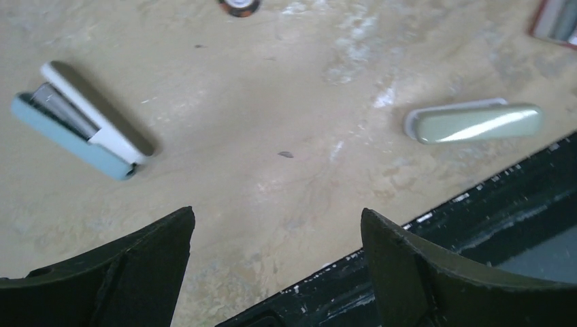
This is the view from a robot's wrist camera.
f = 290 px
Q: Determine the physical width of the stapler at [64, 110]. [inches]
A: approximately 2.1 inches
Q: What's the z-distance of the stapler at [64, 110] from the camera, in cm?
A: approximately 23.4 centimeters
